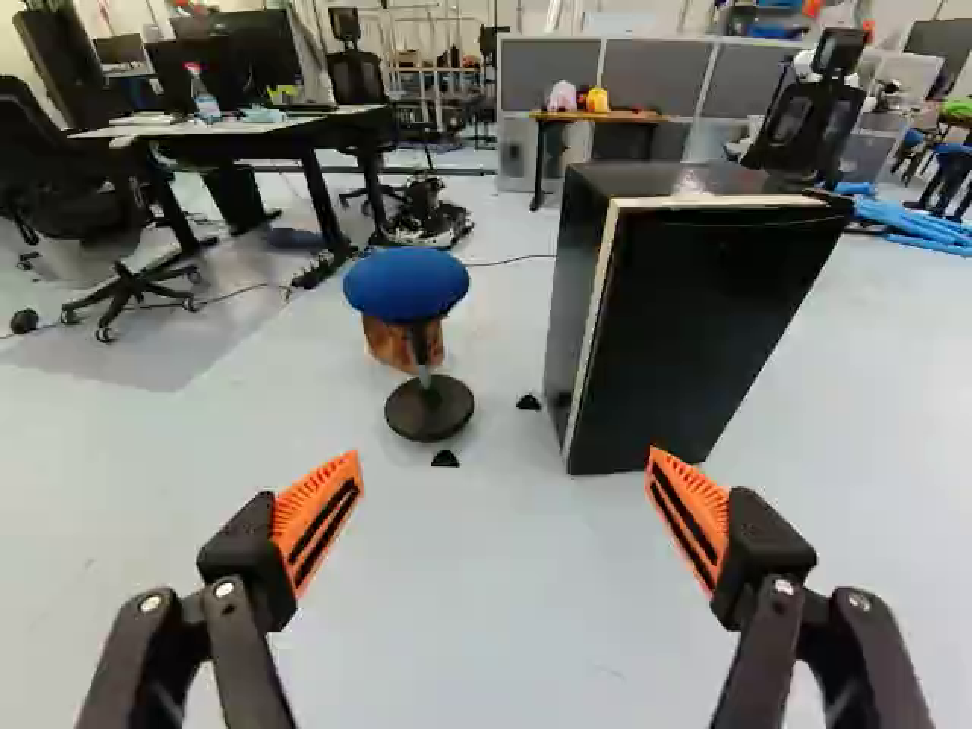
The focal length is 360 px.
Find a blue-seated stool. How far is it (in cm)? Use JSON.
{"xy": [406, 287], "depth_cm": 93.7}
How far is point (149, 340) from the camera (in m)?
1.682
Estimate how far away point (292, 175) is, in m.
3.933
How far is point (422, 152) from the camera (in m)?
4.731
